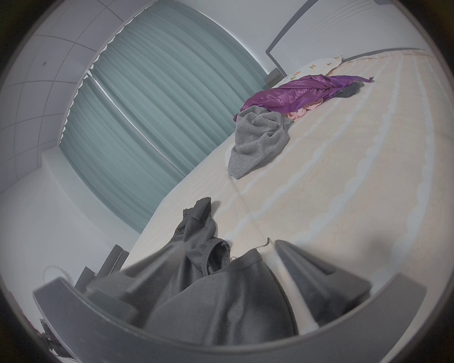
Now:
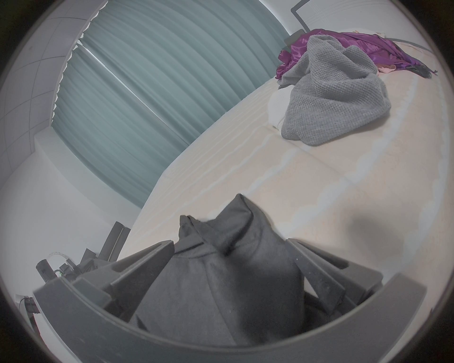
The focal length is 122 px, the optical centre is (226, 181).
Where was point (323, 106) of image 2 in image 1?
[239, 158]
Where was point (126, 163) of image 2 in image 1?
[128, 190]
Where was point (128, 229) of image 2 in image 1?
[127, 252]
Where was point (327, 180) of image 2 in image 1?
[232, 195]
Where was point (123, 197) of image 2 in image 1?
[123, 222]
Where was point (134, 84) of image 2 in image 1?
[139, 122]
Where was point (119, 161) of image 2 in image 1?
[122, 187]
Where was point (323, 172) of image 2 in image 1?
[233, 192]
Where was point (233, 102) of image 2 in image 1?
[223, 138]
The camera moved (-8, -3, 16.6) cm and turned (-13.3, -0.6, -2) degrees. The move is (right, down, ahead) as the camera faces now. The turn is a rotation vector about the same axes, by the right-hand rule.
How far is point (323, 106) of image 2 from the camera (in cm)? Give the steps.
Match in image 1: (239, 158)
Lens distortion: too large to triangulate
Estimated depth ~ 11.1 cm
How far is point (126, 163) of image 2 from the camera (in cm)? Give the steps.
Match in image 1: (128, 190)
Lens distortion: too large to triangulate
Estimated depth ~ 145.5 cm
